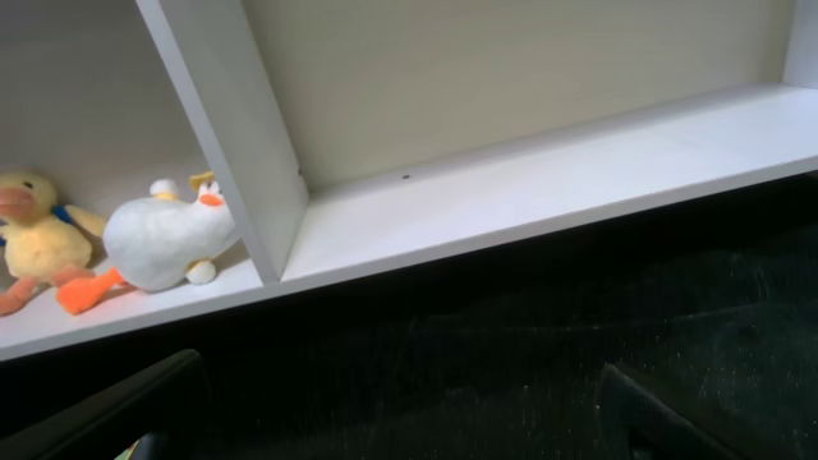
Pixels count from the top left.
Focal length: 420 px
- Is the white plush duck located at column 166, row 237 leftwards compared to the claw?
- yes
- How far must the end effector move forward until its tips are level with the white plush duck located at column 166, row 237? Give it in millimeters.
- 205 millimeters or so.
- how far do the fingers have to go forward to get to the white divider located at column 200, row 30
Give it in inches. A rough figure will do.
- 9 inches more.
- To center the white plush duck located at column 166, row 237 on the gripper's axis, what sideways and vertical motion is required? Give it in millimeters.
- It's 189 millimeters left and 81 millimeters down.
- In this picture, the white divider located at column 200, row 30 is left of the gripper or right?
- The answer is left.
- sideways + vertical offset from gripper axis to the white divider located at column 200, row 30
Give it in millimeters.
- Go 143 millimeters left and 62 millimeters up.
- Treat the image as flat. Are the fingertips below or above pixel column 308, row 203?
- In the image, the fingertips are below pixel column 308, row 203.
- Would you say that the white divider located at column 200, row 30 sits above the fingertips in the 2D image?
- Yes.
